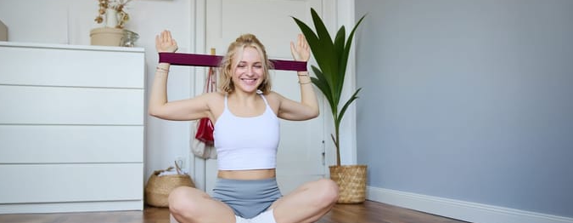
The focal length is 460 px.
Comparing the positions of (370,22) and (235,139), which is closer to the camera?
(235,139)

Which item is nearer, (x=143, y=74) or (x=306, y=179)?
(x=143, y=74)

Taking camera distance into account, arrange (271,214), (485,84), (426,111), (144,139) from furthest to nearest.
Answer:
1. (144,139)
2. (426,111)
3. (485,84)
4. (271,214)

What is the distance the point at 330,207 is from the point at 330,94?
1.94 meters

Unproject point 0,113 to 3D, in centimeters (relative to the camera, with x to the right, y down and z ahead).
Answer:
(-183, 1, 300)

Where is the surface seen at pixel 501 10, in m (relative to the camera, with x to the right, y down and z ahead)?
(1.07, -0.50, 2.30)

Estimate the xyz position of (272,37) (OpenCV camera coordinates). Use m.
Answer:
(-0.12, -0.64, 4.05)

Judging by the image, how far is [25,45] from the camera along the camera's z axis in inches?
121

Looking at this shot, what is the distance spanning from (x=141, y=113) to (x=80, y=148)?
454 millimetres

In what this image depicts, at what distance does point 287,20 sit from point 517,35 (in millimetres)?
2254

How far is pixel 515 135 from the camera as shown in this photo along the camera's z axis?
217cm

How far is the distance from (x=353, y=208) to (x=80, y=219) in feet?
5.65

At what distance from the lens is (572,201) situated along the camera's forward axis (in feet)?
6.14

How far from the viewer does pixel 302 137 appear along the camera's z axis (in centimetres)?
409

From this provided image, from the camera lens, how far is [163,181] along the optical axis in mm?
3365

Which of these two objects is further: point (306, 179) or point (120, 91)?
point (306, 179)

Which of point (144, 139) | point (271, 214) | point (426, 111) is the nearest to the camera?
point (271, 214)

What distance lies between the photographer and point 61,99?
10.2 ft

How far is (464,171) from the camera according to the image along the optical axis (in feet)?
8.28

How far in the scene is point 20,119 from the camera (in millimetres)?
3030

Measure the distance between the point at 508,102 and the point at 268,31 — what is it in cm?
229

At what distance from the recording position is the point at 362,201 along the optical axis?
133 inches

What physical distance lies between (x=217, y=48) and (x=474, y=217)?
7.90ft
